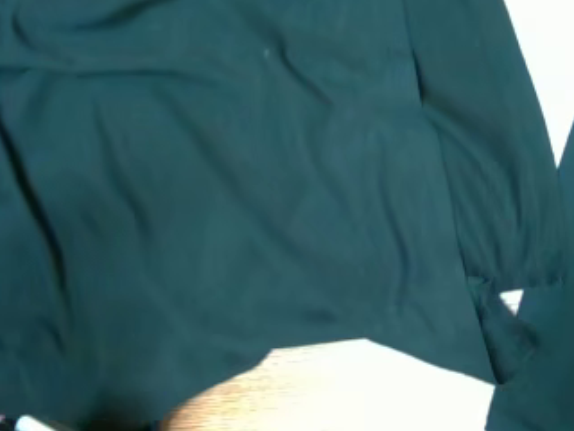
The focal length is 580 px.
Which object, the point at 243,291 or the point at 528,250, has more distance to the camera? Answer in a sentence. My answer is the point at 243,291.
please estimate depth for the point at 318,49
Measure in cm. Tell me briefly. 38.9 cm, roughly.
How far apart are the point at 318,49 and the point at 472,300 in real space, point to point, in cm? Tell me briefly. 19.1 cm or so.
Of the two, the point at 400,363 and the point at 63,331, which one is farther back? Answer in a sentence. My answer is the point at 63,331.
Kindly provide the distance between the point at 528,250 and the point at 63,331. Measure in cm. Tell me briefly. Around 35.6 cm.
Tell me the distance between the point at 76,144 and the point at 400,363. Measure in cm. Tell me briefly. 30.0 cm or so.
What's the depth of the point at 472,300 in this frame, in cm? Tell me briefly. 34.9 cm or so.
